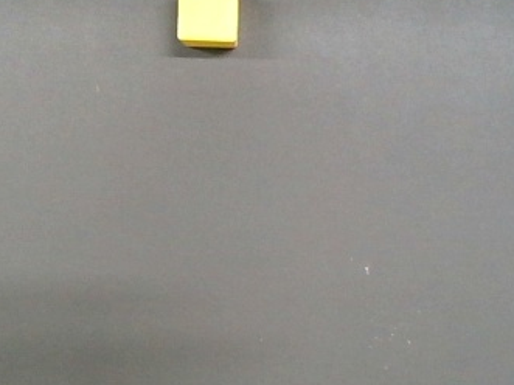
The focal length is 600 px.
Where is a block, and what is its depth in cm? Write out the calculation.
Pixel: (205, 11)
Endpoints: (176, 14), (239, 14)
Size in pixels = 239 - 176 = 63 px
Real size ~ 5.4 cm
Depth = focal length * real size / size in pixels = 600 * 5.4 / 63 = 51.4 cm
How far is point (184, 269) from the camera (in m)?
0.587
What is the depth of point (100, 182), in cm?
57.9
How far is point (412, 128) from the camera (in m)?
0.556
